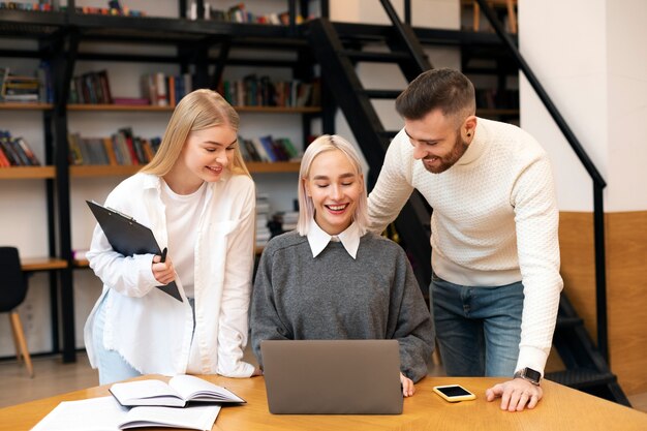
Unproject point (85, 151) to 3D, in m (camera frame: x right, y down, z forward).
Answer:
(-1.76, -0.47, 6.32)

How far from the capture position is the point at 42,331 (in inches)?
255

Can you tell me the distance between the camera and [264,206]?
6.84 m

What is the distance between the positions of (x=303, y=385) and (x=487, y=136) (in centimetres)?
97

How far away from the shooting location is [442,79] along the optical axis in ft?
7.44

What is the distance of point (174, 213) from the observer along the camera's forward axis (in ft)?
8.41

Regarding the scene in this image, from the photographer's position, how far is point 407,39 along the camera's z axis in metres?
5.16

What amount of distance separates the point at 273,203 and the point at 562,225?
317cm

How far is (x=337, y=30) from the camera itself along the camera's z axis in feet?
18.1

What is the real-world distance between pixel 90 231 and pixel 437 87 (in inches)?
191

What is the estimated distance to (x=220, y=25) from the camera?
230 inches

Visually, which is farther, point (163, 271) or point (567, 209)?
point (567, 209)

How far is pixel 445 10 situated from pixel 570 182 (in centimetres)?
279

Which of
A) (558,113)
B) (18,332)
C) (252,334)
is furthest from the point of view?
(18,332)

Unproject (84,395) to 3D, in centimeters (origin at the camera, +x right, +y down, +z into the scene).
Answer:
(-62, 47, 221)

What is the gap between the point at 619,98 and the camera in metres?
4.36

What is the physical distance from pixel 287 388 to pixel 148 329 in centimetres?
73

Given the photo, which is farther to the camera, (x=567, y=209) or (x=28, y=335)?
(x=28, y=335)

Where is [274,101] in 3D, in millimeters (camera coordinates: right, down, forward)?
(-401, -928, 6969)

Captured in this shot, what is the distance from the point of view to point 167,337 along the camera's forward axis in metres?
2.55

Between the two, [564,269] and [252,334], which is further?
[564,269]

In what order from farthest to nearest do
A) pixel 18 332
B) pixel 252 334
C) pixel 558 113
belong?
pixel 18 332 → pixel 558 113 → pixel 252 334

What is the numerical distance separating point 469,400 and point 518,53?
2920 mm
